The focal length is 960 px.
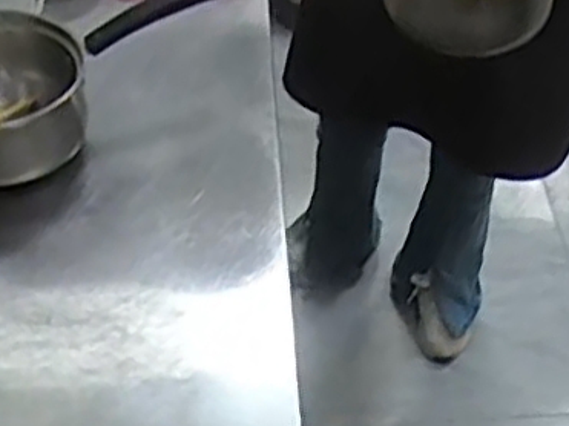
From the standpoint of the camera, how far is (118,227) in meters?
0.932

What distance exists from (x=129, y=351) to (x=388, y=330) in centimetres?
107.4

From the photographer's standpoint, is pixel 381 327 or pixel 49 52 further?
pixel 381 327

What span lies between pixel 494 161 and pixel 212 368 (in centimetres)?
72.6

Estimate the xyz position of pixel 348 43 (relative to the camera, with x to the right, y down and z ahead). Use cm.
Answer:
(8.9, -23.0, 133.0)

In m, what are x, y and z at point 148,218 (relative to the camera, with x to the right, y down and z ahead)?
(-0.127, 0.006, 0.928)

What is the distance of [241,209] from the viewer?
906mm

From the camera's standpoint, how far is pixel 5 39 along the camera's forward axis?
973 millimetres

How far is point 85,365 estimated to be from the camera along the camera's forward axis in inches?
31.63

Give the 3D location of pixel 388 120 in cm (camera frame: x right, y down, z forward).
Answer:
(15.6, -13.8, 144.1)

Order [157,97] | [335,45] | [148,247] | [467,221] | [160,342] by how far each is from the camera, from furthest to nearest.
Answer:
[467,221] → [335,45] → [157,97] → [148,247] → [160,342]

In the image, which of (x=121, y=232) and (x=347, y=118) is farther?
(x=347, y=118)

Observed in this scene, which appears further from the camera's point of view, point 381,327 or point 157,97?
point 381,327

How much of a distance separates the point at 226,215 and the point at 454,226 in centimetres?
91.7

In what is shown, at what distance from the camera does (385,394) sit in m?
1.791

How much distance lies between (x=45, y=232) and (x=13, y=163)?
80 mm

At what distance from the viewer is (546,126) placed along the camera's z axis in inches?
52.11

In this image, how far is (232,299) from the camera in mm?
859

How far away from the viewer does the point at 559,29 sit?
122.3 cm

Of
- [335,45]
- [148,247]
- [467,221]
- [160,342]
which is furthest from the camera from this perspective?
[467,221]

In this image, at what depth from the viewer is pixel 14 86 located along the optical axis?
1005 mm

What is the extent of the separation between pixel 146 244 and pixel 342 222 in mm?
855

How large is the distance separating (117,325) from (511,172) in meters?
0.748
